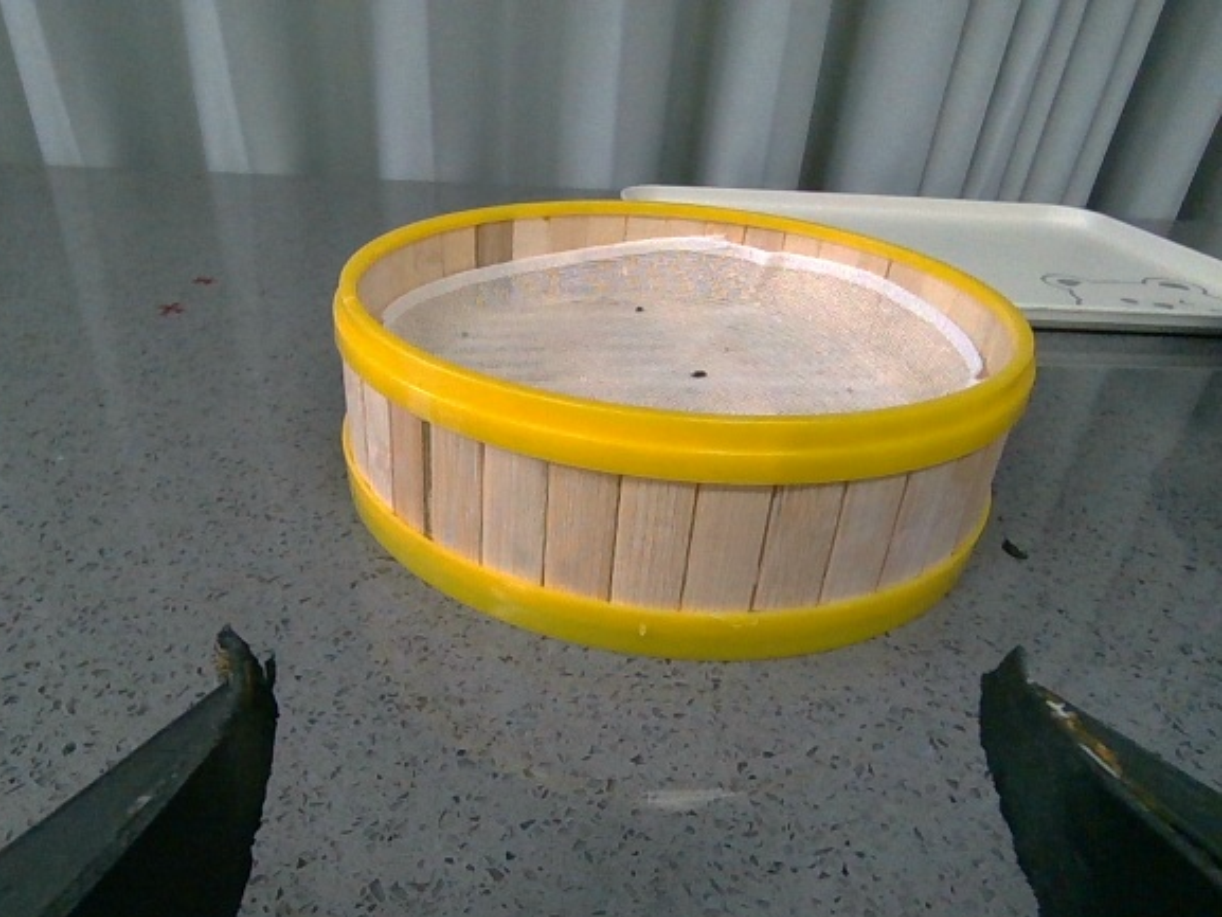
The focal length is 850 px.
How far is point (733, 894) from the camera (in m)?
0.161
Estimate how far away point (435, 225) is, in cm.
32.5
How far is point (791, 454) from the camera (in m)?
0.188
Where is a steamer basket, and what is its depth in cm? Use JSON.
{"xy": [621, 528], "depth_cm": 20.1}
